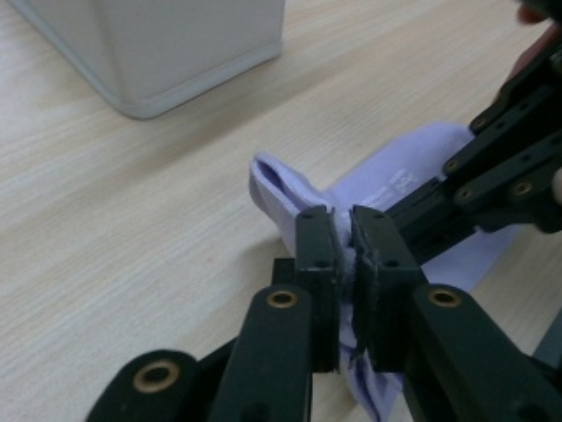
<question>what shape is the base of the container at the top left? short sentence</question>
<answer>It's boxy with a rounded corner.</answer>
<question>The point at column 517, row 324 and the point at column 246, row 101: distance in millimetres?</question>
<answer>179</answer>
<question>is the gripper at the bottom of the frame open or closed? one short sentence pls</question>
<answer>It's closed, pinching the fabric between its jaws.</answer>
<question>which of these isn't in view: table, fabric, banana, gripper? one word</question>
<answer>Banana</answer>
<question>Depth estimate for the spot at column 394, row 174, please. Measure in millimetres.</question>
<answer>194</answer>
